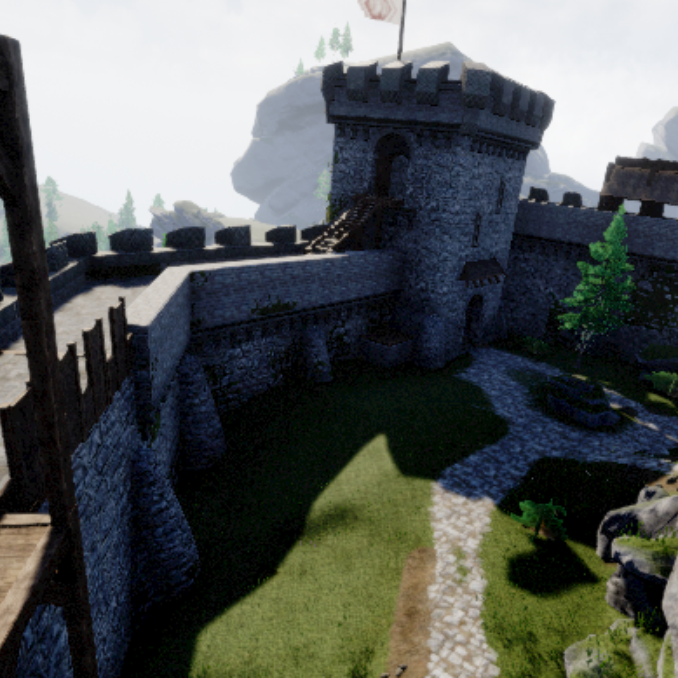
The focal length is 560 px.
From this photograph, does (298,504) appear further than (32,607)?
Yes

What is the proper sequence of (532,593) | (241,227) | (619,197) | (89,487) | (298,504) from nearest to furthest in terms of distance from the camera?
(89,487) → (532,593) → (298,504) → (241,227) → (619,197)

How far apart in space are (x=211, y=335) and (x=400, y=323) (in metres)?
14.7

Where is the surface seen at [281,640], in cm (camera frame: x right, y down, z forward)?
(-167, 888, 1574)

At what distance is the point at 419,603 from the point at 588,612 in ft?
16.2

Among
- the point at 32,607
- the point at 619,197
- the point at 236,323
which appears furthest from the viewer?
the point at 619,197

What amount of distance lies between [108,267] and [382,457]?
14559 millimetres

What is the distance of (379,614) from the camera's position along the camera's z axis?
628 inches

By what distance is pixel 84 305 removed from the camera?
2164 centimetres

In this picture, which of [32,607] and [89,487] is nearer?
[32,607]

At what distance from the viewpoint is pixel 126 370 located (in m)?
16.0

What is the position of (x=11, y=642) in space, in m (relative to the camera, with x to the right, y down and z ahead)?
(-3.68, 3.44, 6.30)

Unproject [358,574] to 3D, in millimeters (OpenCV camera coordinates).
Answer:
(665, 7874, 17895)

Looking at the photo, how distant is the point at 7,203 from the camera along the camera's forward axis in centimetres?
681

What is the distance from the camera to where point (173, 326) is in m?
20.5

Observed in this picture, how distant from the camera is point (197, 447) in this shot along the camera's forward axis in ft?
82.6

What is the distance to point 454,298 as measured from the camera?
3687 cm

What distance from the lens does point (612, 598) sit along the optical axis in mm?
14994

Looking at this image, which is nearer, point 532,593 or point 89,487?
point 89,487

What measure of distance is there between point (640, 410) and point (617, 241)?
10.6 meters

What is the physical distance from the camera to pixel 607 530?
17433 millimetres

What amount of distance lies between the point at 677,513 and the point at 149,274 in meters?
23.9

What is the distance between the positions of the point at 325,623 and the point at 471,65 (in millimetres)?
29018
